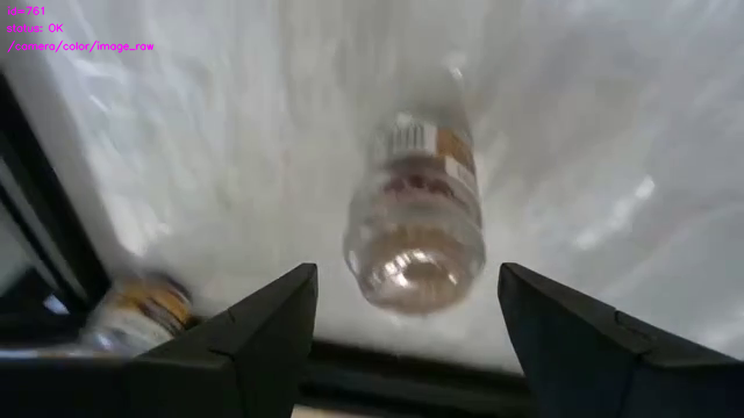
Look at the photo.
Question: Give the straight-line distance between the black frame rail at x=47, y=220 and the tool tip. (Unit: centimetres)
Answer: 18.3

